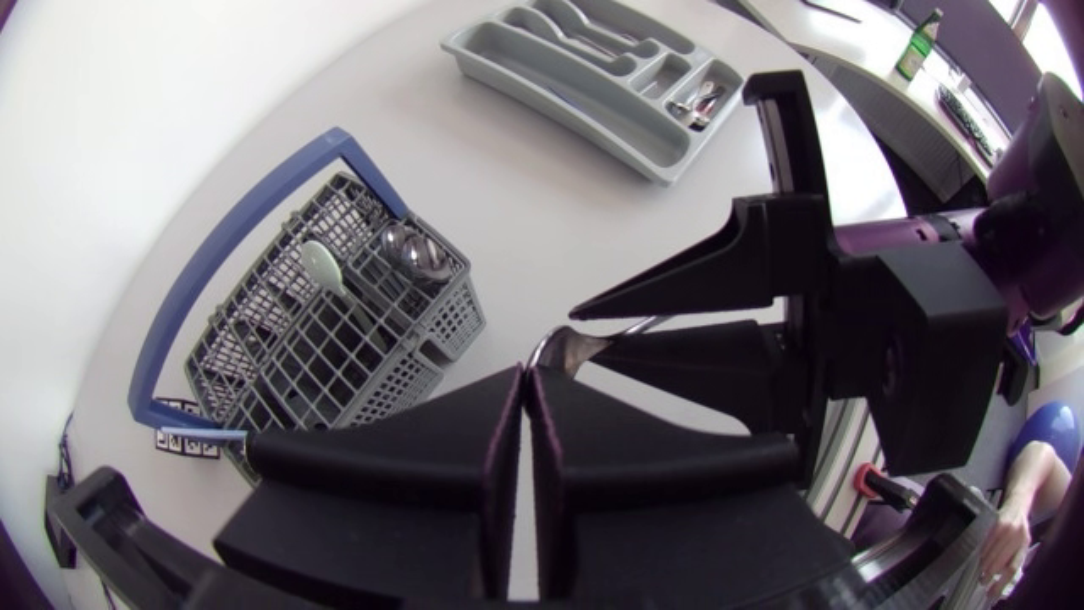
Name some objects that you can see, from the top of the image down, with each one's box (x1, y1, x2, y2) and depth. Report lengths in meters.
1. gray plastic cutlery tray: [442, 0, 744, 185]; 0.412 m
2. gray dishwasher cutlery basket: [129, 129, 484, 432]; 0.218 m

